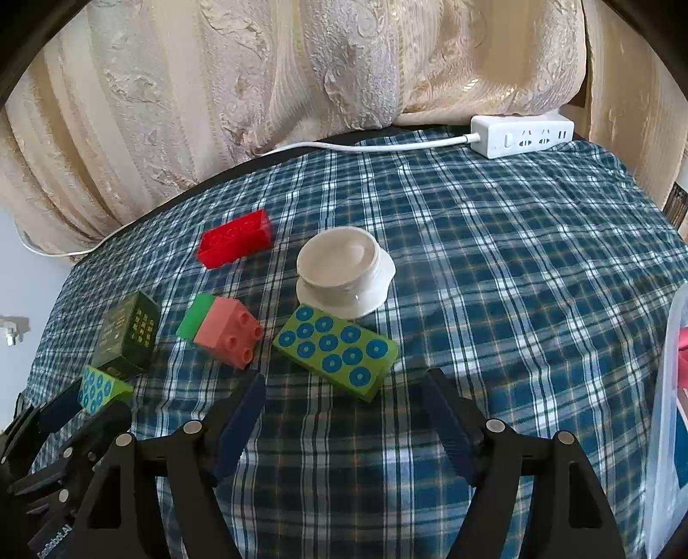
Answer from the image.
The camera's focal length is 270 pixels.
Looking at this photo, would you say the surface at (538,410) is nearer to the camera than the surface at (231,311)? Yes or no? yes
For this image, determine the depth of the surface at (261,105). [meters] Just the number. 0.263
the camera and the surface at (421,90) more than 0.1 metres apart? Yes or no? yes
